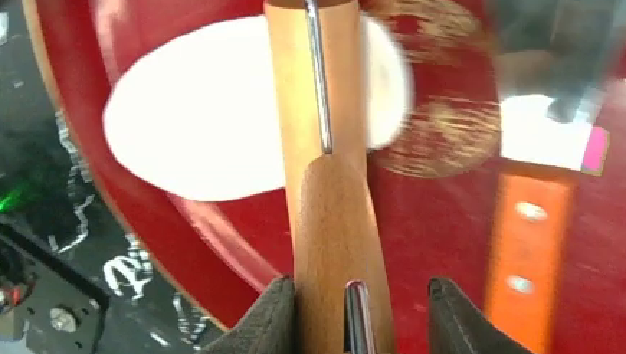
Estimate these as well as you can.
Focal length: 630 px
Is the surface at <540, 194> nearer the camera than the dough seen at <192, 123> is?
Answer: Yes
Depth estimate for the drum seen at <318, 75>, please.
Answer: 20.0 cm
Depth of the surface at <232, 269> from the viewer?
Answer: 30.7 cm
